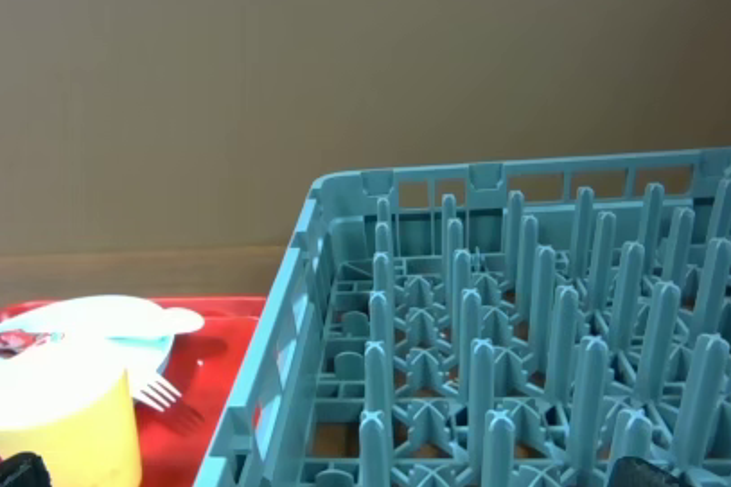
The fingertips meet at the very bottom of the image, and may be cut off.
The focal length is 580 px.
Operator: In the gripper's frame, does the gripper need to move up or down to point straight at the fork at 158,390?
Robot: down
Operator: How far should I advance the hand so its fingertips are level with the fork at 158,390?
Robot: roughly 245 mm
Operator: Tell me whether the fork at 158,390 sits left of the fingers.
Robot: yes
